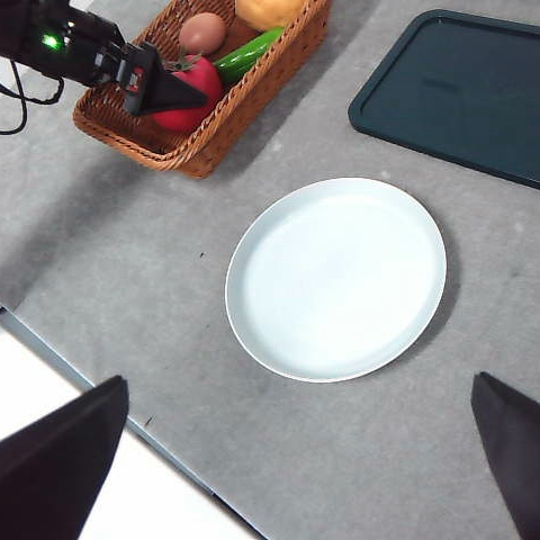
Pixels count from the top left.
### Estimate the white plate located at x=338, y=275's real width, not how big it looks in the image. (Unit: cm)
18.4 cm.

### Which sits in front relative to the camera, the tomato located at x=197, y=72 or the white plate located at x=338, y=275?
The white plate.

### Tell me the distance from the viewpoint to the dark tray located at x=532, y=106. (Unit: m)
0.441 m.

